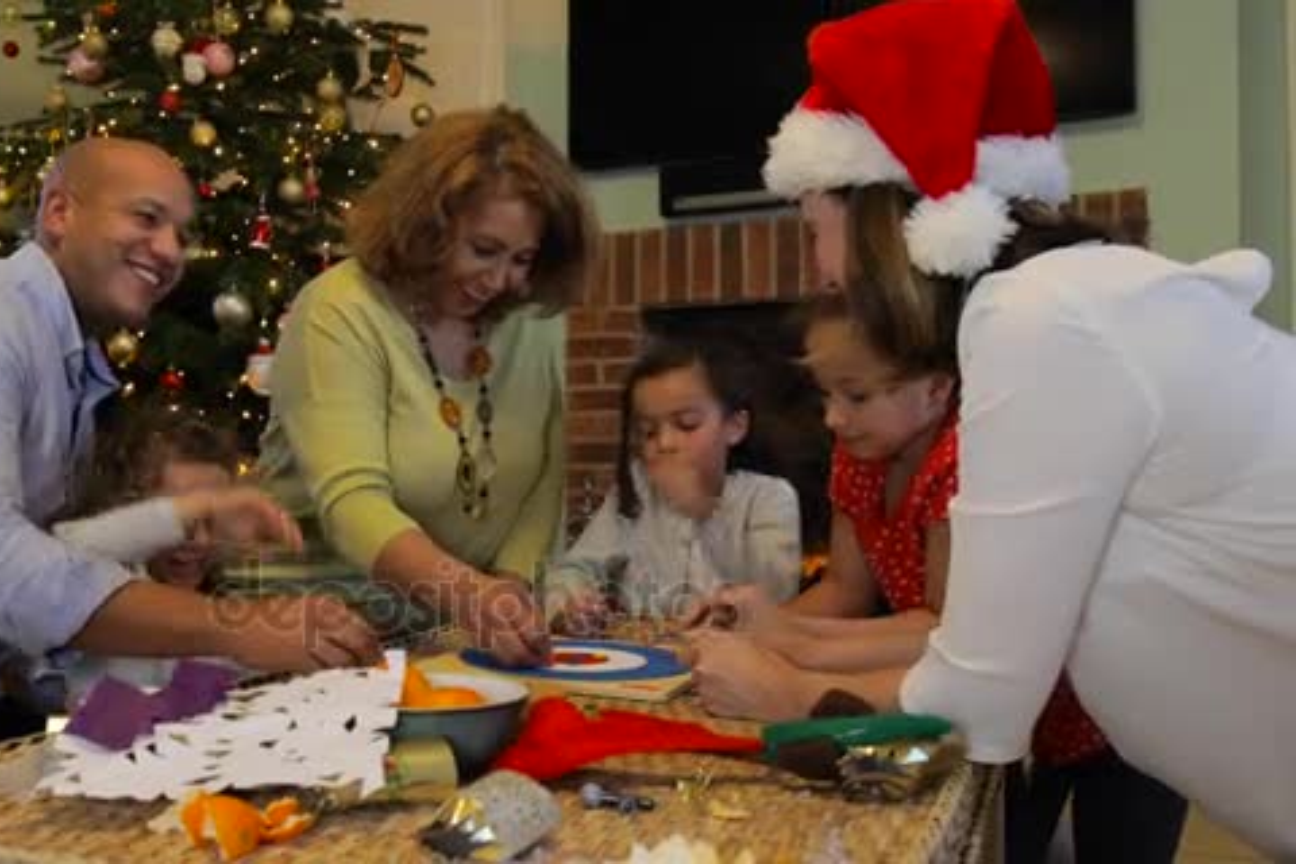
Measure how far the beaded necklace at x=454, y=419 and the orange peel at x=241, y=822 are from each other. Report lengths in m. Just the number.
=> 1.34
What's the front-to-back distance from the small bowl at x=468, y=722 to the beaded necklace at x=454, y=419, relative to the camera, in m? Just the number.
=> 1.11
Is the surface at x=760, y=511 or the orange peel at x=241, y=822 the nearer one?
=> orange peel at x=241, y=822
